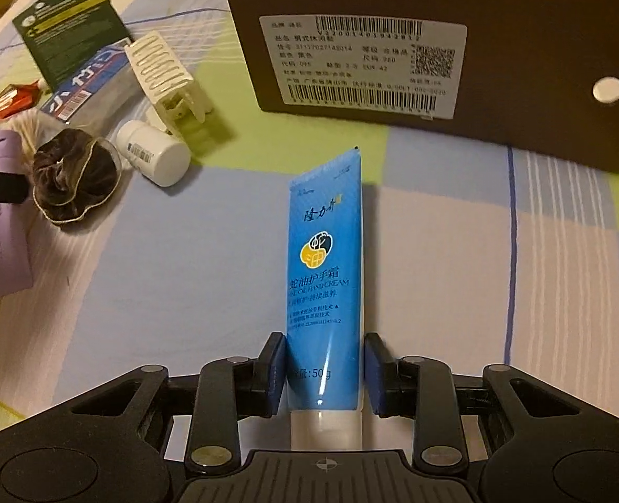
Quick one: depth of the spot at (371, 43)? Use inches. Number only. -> 7
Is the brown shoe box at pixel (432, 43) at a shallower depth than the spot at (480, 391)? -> No.
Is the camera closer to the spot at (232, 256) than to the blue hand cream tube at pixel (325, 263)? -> No.
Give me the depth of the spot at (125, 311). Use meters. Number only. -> 0.18
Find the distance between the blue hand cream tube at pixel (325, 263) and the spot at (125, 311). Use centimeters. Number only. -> 11
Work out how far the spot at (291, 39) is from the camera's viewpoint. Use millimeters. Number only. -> 174
